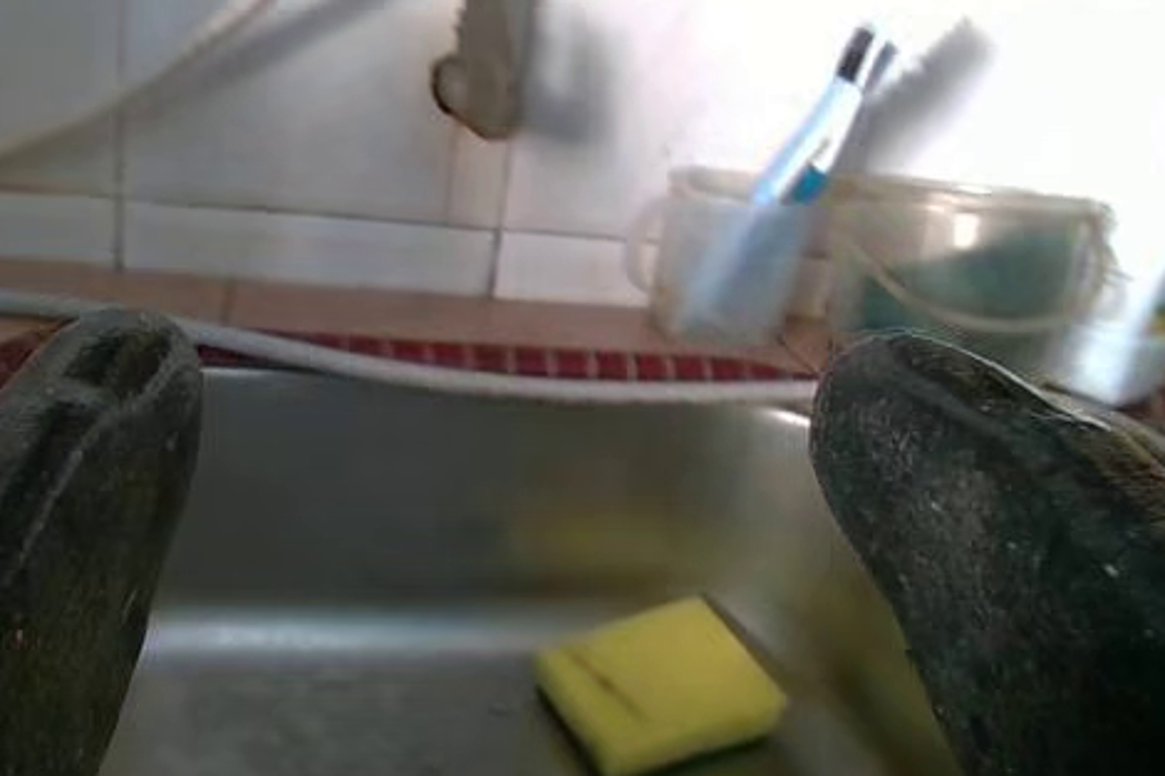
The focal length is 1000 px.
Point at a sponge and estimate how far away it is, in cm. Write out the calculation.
Location: (663, 685)
Endpoints: (561, 725), (755, 657)
Size in pixels = sqrt((755 - 561)^2 + (725 - 657)^2) = 206 px
Actual size ≈ 9.9 cm
Depth = focal length * actual size / size in pixels = 1000 * 9.9 / 206 = 48.1 cm
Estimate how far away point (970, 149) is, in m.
0.543
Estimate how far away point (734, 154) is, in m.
0.524
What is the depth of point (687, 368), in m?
0.478
